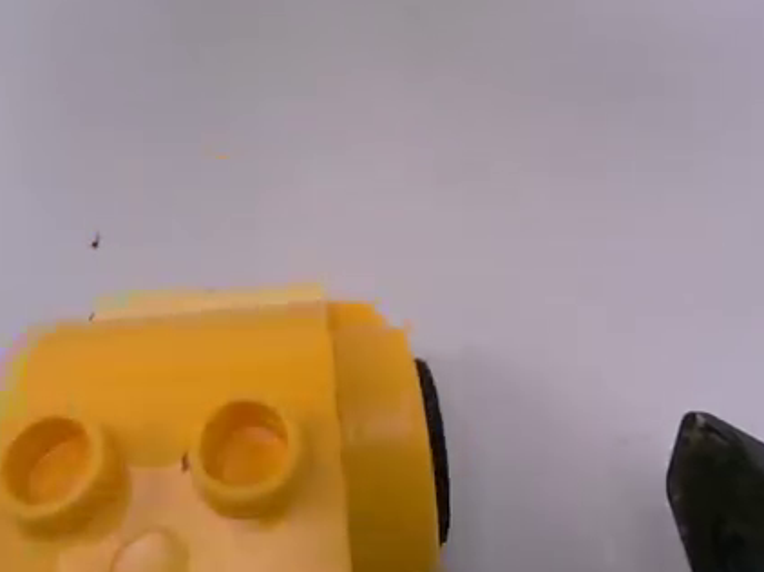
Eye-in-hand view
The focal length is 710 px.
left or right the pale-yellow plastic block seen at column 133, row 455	left
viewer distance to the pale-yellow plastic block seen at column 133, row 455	2.7in
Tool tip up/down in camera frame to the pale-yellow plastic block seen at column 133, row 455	up
